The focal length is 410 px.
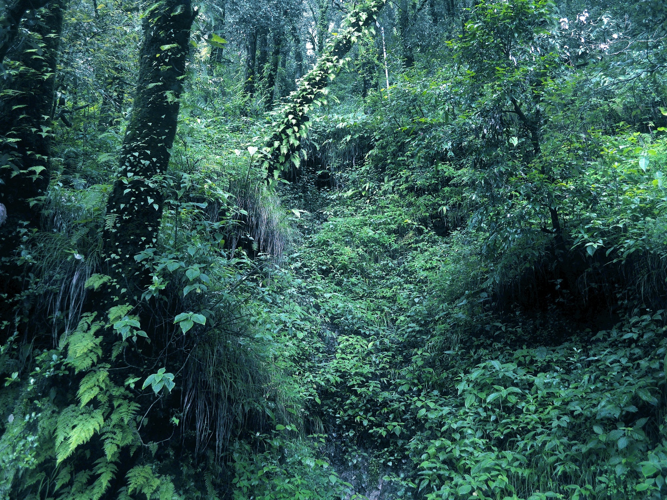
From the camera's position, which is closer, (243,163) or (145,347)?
(145,347)

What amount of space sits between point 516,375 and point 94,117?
6981mm

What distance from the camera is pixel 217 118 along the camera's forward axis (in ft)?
29.9

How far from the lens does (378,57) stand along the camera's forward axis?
15320 millimetres

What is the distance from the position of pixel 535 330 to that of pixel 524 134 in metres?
2.72

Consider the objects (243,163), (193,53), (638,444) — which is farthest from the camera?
(243,163)

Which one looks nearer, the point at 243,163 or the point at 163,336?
the point at 163,336

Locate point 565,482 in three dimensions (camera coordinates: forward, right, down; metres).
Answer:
(3.58, 2.09, 2.10)

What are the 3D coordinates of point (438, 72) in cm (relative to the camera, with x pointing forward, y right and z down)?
(1056, 277, -465)

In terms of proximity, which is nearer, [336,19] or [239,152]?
[239,152]

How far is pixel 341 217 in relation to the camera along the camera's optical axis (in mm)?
9835

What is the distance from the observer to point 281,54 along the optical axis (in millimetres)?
17301

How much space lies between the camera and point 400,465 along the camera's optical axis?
4692mm

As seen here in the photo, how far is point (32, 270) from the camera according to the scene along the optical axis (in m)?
4.16

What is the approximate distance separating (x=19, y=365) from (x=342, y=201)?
307 inches

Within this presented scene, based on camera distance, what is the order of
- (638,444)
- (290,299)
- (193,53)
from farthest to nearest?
1. (290,299)
2. (193,53)
3. (638,444)

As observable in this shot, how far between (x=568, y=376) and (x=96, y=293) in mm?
4959

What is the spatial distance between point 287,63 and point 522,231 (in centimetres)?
1796

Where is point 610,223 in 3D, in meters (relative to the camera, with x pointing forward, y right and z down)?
(4.75, 3.32, -0.32)

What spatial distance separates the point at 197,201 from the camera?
6.79 m

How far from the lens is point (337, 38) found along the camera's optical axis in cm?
1034

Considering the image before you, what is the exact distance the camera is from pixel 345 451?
16.4ft

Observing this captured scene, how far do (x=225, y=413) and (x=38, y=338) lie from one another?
190 cm
